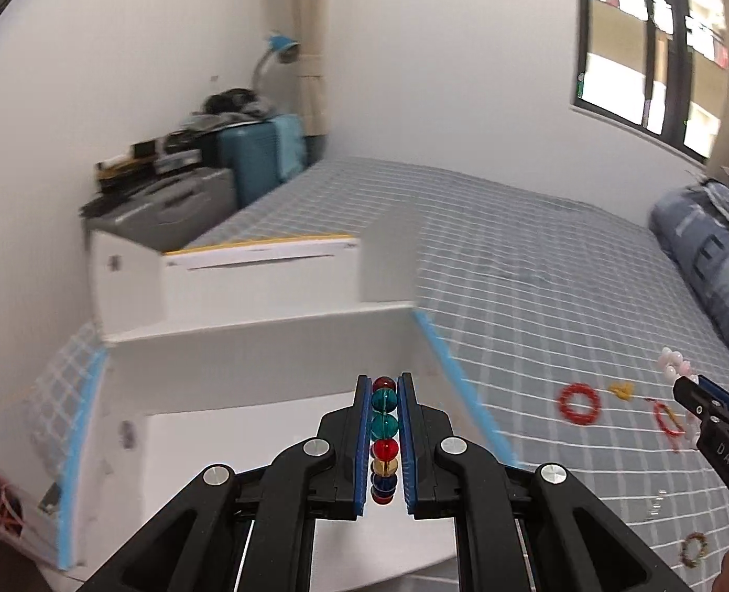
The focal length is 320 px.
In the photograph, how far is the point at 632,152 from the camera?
32.09 inches

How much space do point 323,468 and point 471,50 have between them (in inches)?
51.05

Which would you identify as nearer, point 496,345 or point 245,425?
point 245,425

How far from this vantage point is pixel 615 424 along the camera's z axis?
31.6cm

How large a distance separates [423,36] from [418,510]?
1.331m

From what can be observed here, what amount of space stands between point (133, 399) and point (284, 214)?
0.671 metres

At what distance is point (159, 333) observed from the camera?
26.2cm

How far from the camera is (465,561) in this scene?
0.043 m

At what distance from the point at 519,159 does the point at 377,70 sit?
25.32 inches

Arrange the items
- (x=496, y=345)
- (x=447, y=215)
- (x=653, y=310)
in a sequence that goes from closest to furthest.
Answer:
(x=496, y=345)
(x=653, y=310)
(x=447, y=215)

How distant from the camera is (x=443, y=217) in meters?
0.903

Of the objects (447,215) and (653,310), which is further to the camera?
(447,215)

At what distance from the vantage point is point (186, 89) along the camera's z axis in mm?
803

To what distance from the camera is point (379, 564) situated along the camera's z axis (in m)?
0.207

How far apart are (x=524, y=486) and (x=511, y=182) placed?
1247mm

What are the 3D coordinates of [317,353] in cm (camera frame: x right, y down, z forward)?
(-4.9, 5.9, 32.6)

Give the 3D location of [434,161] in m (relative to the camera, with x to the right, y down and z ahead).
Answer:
(0.264, -0.525, 1.158)

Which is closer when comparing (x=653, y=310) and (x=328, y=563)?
(x=328, y=563)

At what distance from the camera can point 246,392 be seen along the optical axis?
1.085 ft

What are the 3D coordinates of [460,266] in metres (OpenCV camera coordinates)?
(0.207, -0.065, 0.677)

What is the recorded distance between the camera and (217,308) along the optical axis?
1.580 ft

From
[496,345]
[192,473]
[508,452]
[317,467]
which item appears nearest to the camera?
[317,467]

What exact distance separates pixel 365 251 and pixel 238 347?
0.940 ft
